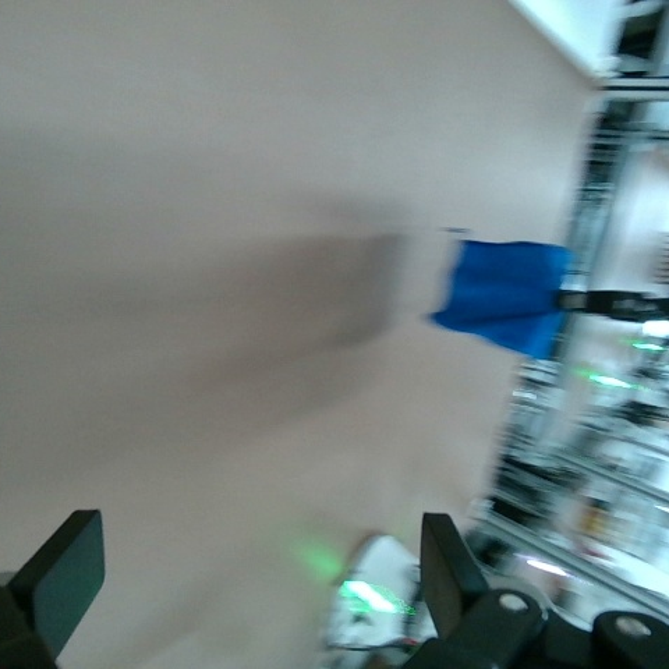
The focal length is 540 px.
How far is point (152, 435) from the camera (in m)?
0.52
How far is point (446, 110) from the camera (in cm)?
74.6
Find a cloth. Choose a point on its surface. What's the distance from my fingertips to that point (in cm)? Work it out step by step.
Where the fingertips would meet: at (261, 544), depth: about 16.4 cm
Cloth: at (506, 285), depth: about 61.4 cm
Forward = object depth - fingertip depth = 61.4 - 16.4 = 45.0 cm
Right of the fingertips: about 25.1 cm
Down from the fingertips: about -12.5 cm
Distance = sqrt(forward^2 + right^2 + down^2) = sqrt(45.0^2 + 25.1^2 + (-12.5)^2) = 53.0 cm
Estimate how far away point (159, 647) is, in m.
0.61
